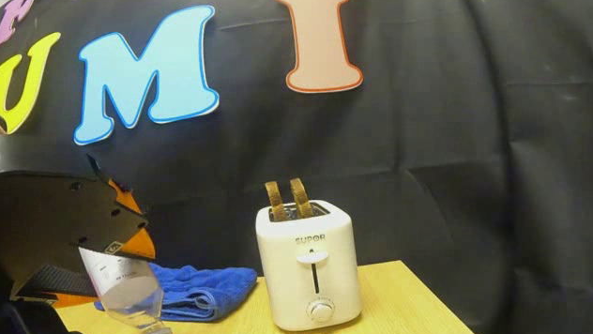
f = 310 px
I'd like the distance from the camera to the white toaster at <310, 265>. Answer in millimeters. 332
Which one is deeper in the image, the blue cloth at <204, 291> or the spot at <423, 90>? spot at <423, 90>
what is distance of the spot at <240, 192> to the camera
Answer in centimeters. 57.1
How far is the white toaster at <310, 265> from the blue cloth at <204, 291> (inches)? 7.5
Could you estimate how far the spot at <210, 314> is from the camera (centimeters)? 38.3
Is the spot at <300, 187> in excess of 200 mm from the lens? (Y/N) Y
